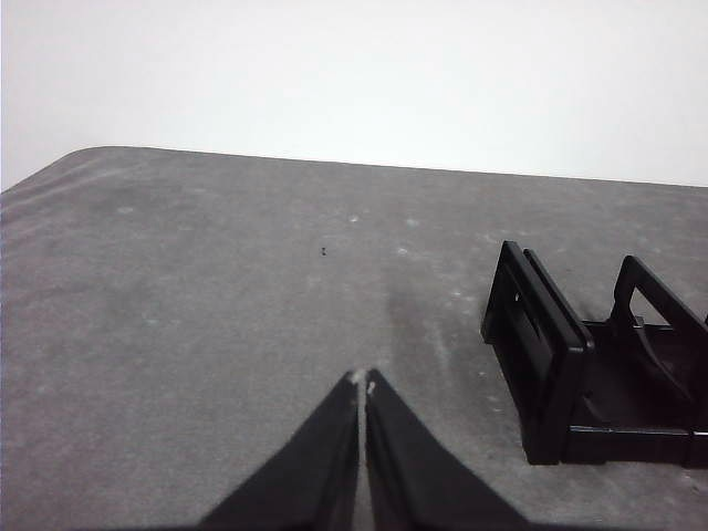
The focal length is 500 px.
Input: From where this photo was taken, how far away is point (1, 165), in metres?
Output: 0.733
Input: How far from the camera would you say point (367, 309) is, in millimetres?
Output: 400
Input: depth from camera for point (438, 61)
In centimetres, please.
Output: 65.9
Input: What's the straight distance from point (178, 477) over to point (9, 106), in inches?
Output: 26.5
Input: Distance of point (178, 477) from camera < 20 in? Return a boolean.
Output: True
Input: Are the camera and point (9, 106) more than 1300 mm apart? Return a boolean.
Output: False
